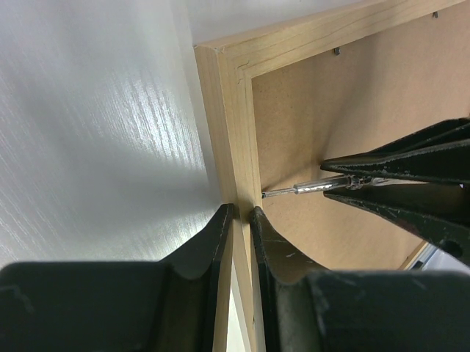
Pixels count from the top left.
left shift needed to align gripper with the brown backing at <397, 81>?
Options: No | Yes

No

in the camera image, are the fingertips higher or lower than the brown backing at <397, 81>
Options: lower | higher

lower

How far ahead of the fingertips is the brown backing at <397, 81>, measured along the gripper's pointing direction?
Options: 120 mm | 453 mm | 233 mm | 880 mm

120 mm

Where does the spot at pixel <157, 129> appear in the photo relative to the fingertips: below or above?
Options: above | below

above

